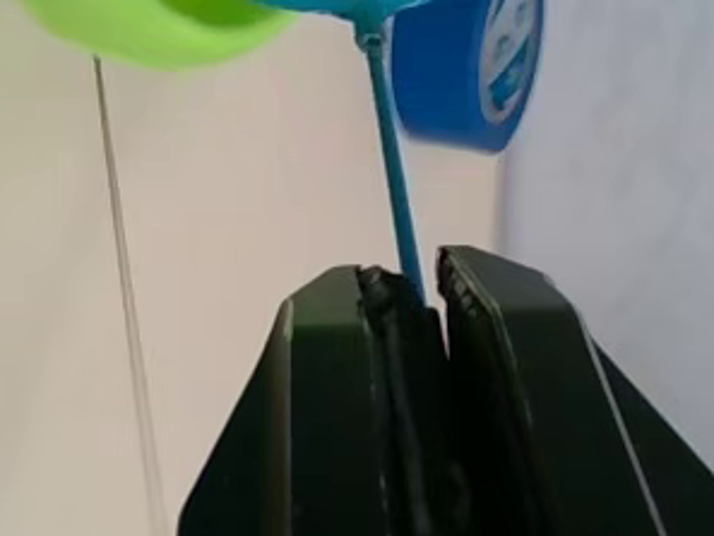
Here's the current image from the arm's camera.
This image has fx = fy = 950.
Query: the depth at the spot at pixel (109,210)? Report lengths in cm.
Result: 32.0
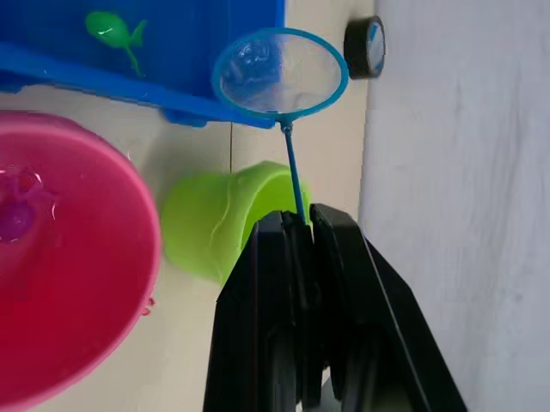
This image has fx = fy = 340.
Query: the depth at the spot at pixel (349,276)? Report lengths in cm.
Result: 6.1
